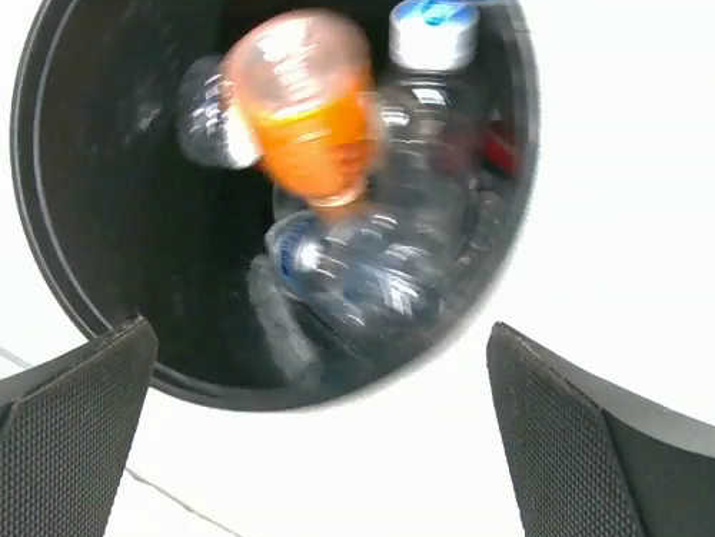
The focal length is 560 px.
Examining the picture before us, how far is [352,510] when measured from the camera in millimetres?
501

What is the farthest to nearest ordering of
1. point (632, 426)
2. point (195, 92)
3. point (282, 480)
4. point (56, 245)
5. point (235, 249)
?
point (282, 480)
point (235, 249)
point (195, 92)
point (56, 245)
point (632, 426)

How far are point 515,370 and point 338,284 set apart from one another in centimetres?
17.8

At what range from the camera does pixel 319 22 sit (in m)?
0.26

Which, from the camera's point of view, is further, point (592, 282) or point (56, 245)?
point (592, 282)

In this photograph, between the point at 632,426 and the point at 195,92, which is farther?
the point at 195,92

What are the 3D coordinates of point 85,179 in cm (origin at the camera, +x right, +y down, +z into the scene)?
(-14.2, -4.6, 28.7)

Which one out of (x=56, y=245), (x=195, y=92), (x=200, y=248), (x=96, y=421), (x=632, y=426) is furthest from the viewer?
(x=200, y=248)

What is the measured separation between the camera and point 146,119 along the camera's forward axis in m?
0.32

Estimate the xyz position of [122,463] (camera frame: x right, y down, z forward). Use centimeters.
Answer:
(-5.5, 4.5, 12.9)

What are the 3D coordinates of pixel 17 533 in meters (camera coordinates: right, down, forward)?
(-0.054, 0.042, 0.087)

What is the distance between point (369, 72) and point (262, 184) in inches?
8.05

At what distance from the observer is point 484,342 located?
0.47 m

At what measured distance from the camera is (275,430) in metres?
0.52

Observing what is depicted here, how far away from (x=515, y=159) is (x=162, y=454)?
474 millimetres

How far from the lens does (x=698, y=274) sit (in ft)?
1.43

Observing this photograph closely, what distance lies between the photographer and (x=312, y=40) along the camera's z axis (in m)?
0.26

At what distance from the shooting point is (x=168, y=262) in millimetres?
342

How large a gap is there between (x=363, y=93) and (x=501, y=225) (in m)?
0.10

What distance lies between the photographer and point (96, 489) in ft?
0.38

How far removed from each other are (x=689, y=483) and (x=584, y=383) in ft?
0.13

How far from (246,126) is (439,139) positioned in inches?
3.82

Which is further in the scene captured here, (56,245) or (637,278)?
(637,278)
